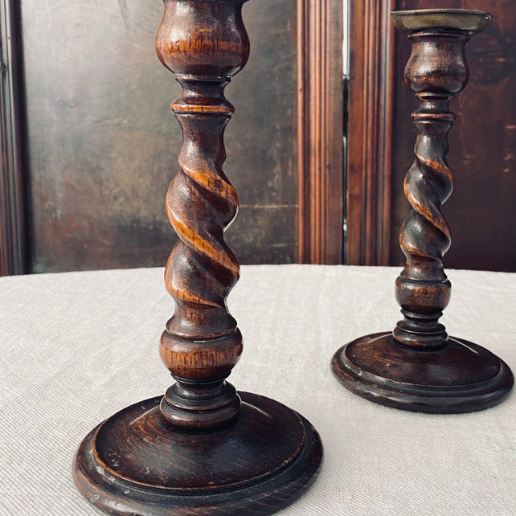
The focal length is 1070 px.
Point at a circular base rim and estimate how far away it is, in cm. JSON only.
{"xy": [198, 498], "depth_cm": 54.7}
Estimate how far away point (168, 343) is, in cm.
58.6
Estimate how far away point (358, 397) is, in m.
0.707
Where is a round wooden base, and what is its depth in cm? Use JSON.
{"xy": [198, 464], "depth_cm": 56.6}
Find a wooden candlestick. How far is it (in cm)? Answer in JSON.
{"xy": [202, 337], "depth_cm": 58.0}
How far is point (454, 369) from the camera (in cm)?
71.5
